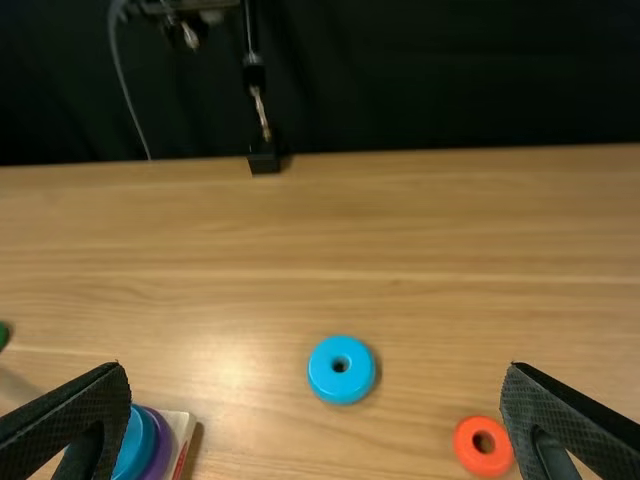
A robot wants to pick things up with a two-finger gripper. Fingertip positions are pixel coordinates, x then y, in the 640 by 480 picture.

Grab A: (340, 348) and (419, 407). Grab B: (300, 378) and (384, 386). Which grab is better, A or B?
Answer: B

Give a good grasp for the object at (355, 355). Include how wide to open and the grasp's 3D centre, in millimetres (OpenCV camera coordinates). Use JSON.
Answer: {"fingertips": [[298, 382], [385, 364]], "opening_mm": 82, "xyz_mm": [26, 123, 361]}

